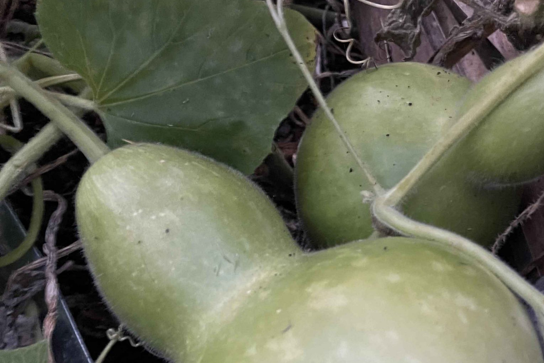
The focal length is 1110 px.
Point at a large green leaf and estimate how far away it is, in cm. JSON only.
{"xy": [177, 59], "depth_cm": 61.7}
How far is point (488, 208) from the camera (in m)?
0.638
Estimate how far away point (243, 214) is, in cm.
57.5
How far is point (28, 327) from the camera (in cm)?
68.0
